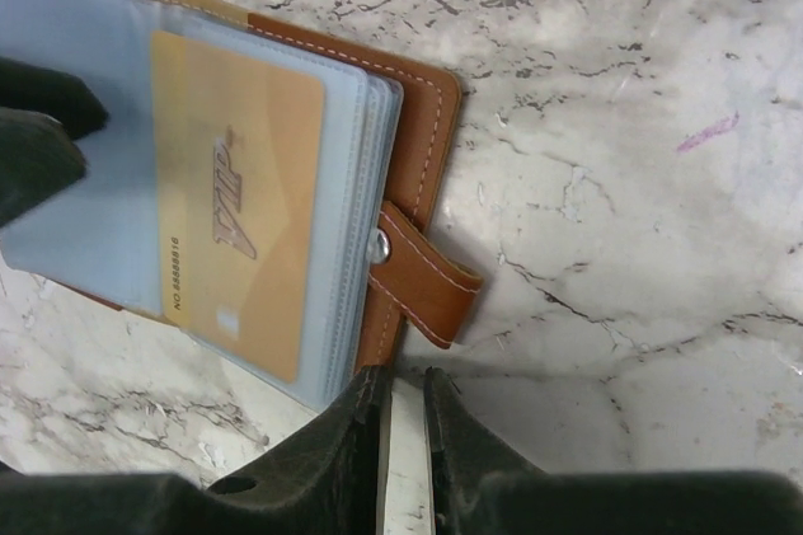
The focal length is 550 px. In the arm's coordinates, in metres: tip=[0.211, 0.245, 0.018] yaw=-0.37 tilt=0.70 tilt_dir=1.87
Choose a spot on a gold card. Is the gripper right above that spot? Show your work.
Gold card: pixel (236, 107)
Spot straight below the gripper: (415, 369)
Gap right in the image ≈ -0.038 m
Gap up in the image ≈ 0.069 m
Image right, in the arm's axes = (cos(yaw), sin(yaw)) = (cos(-0.37), sin(-0.37)) = (0.932, -0.362)
Image up, in the arm's axes = (-sin(yaw), cos(yaw)) = (0.362, 0.932)
Move = gap right × image right + gap up × image up = -0.038 × (0.932, -0.362) + 0.069 × (0.362, 0.932) = (-0.010, 0.078) m
New position = tip + move = (0.211, 0.245) + (-0.010, 0.078) = (0.201, 0.323) m
Length of the move = √((-0.010)² + 0.078²) = 0.079 m
Lined up (within 0.02 m)? 0.079 ≥ 0.02, so no
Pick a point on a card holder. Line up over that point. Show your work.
Card holder: pixel (79, 240)
Spot straight below the gripper: (415, 369)
Gap right in the image ≈ -0.110 m
Gap up in the image ≈ 0.030 m
Image right, in the arm's axes = (cos(yaw), sin(yaw)) = (cos(-0.37), sin(-0.37)) = (0.932, -0.362)
Image up, in the arm's axes = (-sin(yaw), cos(yaw)) = (0.362, 0.932)
Move = gap right × image right + gap up × image up = -0.110 × (0.932, -0.362) + 0.030 × (0.362, 0.932) = (-0.092, 0.068) m
New position = tip + move = (0.211, 0.245) + (-0.092, 0.068) = (0.119, 0.313) m
Length of the move = √((-0.092)² + 0.068²) = 0.114 m
Lined up before the move (within 0.02 m)? 0.114 ≥ 0.02, so no
